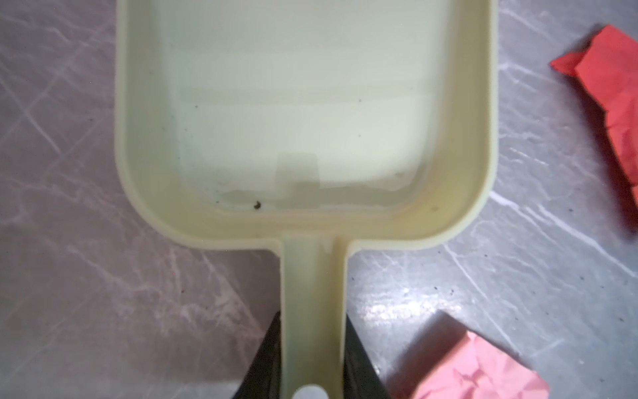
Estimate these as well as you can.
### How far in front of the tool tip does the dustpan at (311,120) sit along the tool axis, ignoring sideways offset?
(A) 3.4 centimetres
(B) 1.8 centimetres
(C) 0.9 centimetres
A

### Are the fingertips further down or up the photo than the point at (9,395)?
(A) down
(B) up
B

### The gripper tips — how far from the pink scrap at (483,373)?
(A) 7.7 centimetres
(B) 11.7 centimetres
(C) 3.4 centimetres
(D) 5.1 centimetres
A

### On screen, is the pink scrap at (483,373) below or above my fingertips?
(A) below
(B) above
A

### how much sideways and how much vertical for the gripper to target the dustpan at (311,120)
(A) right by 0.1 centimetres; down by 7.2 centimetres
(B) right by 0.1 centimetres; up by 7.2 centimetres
B

